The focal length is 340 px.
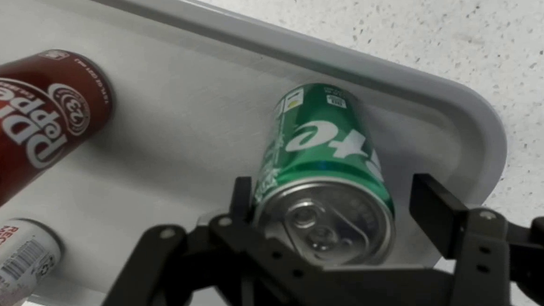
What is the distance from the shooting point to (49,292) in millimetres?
304

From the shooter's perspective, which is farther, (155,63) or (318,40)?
(155,63)

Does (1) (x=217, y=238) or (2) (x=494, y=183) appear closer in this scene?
(1) (x=217, y=238)

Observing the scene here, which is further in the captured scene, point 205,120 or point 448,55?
point 205,120

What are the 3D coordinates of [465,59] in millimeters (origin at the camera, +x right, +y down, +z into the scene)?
(107, -52, 193)

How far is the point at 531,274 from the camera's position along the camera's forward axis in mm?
115

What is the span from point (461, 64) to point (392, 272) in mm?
147

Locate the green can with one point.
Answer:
(322, 162)

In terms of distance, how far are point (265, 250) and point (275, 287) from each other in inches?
0.51

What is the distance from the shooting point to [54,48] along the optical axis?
209mm

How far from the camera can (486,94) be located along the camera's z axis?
0.20m

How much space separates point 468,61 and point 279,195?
0.464 feet

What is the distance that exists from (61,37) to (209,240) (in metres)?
0.17

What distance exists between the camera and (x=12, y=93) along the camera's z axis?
15.5 cm

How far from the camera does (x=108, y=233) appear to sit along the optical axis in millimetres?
274

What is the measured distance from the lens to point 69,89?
0.18 metres

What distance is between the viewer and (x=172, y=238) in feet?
0.35

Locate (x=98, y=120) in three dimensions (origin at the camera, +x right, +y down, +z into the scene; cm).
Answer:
(-10.4, -2.0, 20.5)
